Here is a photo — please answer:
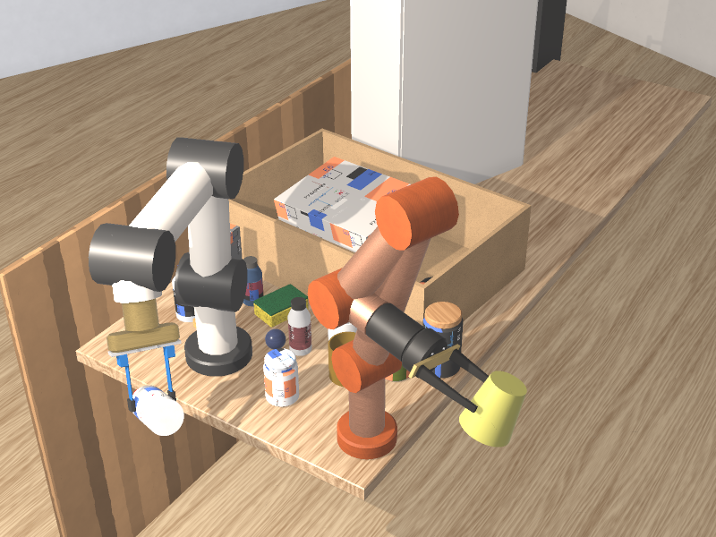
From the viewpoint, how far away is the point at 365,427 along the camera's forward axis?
188.9 cm

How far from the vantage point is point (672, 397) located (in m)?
3.337

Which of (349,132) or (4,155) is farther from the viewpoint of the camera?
(4,155)

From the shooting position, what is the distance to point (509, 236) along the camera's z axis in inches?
89.64

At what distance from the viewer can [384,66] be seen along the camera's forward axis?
243.7 cm

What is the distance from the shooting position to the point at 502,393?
153.5 centimetres

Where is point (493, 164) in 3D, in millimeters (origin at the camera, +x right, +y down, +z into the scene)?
(352, -270, 2734)

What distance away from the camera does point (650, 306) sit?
3.737 m

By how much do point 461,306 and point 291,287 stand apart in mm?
371

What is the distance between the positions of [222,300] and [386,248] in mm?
524

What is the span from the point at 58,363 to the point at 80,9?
3501mm

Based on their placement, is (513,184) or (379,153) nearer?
(379,153)

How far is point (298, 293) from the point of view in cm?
227.0

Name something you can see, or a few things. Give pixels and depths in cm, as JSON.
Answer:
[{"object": "bottle", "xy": [299, 328], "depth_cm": 211.1}, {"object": "box", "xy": [336, 202], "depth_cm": 229.3}]

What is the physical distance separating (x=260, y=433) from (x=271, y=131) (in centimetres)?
109.6

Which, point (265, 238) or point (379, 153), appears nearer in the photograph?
point (265, 238)

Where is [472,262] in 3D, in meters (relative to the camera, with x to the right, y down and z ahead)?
(0.236, -0.012, 2.177)

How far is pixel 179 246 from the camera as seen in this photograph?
264.3 centimetres
